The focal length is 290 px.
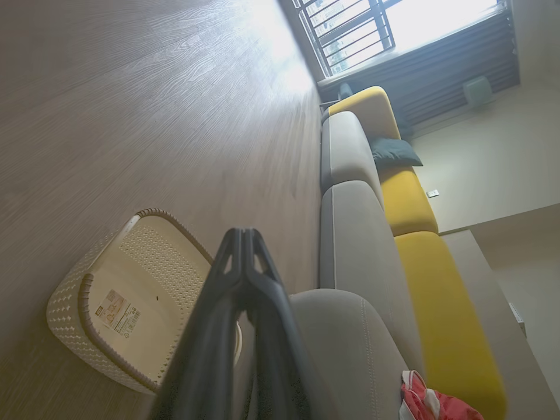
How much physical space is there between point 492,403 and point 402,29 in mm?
3557

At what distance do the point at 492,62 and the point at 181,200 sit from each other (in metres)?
3.866

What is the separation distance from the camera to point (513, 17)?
9.513 feet

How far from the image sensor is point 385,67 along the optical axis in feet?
10.954

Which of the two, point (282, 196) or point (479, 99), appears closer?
point (282, 196)

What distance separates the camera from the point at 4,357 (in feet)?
1.105

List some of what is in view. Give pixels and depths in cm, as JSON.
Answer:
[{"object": "dark pillow", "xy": [393, 152], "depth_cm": 269.9}, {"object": "grey cushion", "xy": [346, 339], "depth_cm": 70.2}, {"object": "basket", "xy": [136, 280], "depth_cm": 54.5}]

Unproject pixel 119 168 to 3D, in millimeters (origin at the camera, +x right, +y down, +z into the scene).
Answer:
(-358, -92, 598)

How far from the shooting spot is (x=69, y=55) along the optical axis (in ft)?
1.823

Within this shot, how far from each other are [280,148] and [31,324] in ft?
4.515

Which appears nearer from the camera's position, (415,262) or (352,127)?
(415,262)

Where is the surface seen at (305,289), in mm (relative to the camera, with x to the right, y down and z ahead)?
(111, 361, 1326)

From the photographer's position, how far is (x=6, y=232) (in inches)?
14.85

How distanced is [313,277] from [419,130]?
9.579ft

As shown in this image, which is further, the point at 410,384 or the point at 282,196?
the point at 282,196

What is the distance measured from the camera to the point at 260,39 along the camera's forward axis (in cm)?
194.7

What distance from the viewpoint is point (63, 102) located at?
1.698 ft

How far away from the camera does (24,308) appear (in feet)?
1.225
